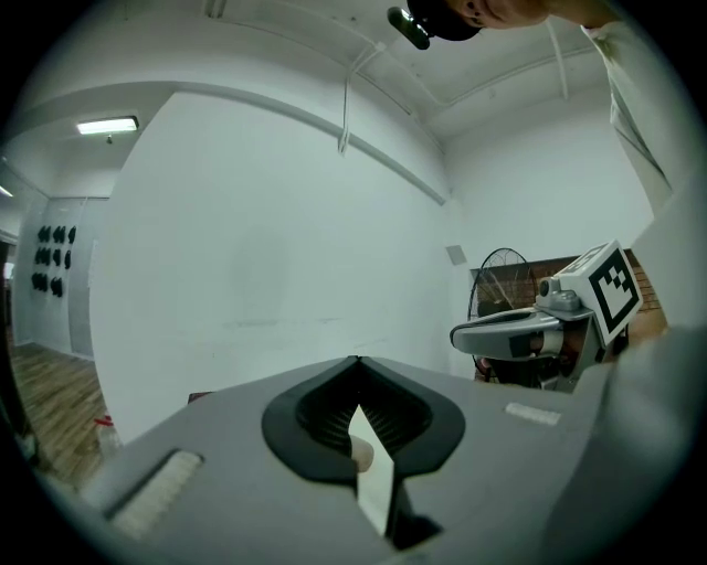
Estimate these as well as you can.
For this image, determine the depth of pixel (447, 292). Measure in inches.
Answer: Pixel (447, 292) sits about 54.6 in away.
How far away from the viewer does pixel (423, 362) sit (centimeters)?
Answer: The camera is 110.5 cm from pixel (423, 362).
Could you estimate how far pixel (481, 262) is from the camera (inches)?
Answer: Estimated at 51.5 in.
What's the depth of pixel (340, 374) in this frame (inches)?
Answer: 3.4 in.
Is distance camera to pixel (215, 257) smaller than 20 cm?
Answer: no
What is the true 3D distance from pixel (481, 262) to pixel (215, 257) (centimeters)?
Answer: About 183.0 cm apart.
